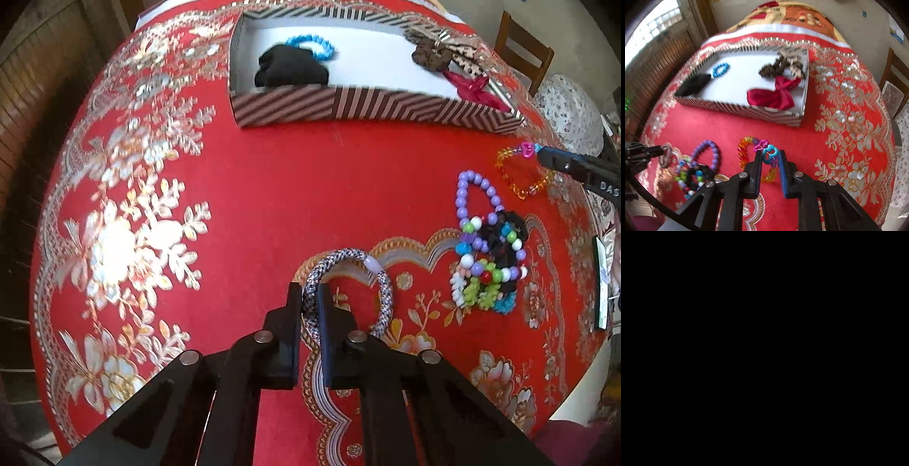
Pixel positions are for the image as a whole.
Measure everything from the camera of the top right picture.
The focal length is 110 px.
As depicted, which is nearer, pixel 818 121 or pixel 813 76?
pixel 818 121

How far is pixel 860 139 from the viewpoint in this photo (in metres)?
0.146

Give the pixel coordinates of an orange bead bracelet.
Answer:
(742, 155)

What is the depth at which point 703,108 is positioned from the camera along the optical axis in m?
0.207

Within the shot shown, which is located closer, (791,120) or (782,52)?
(791,120)

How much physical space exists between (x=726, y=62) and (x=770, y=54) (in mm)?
146

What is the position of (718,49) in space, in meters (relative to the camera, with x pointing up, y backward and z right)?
(0.318, -0.335, -0.206)

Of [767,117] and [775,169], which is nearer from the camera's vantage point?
[775,169]

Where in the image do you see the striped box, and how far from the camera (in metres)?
[740,110], 0.170 metres

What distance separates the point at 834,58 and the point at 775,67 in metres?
0.212

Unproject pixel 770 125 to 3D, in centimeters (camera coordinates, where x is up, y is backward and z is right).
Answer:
(0.0, -17.7, 0.4)

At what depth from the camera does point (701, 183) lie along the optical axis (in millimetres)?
125

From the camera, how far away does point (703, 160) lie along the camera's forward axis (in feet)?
0.522

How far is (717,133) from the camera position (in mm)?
181

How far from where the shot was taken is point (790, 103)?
15.3 centimetres

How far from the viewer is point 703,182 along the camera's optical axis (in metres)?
0.127

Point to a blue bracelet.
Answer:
[721, 69]

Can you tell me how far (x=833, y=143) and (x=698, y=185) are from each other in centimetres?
22.0

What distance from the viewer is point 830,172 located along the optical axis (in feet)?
0.434
